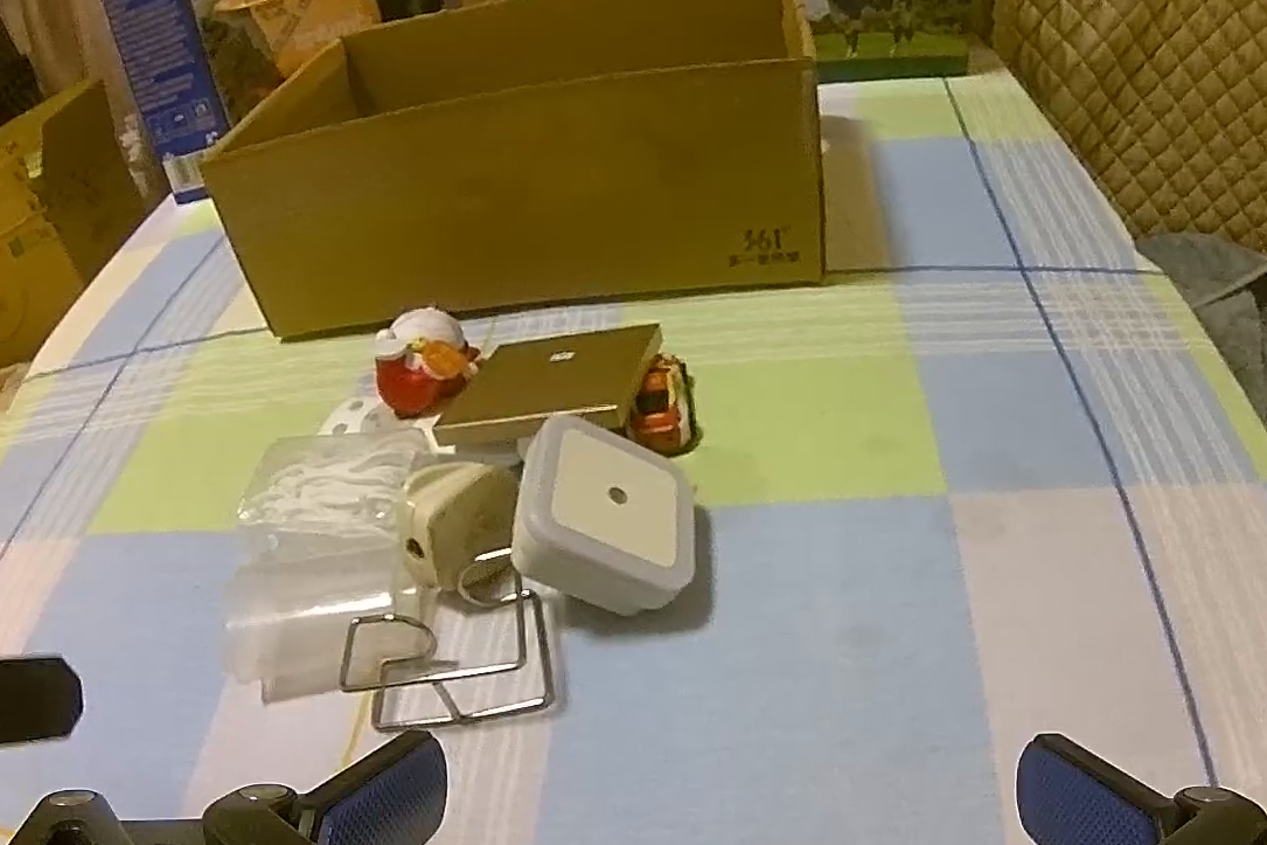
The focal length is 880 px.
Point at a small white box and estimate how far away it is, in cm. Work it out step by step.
Location: (607, 515)
Edges: (521, 486), (694, 553)
Apparent size = sqrt((694 - 521)**2 + (553 - 486)**2) = 186 px
Physical size ~ 6.5 cm
Depth = focal length * physical size / apparent size = 880 * 6.5 / 186 = 30.8 cm
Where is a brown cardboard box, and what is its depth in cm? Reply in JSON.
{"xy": [43, 172], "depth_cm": 88.8}
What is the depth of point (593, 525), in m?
0.289
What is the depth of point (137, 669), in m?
0.313
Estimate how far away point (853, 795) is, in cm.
26.2
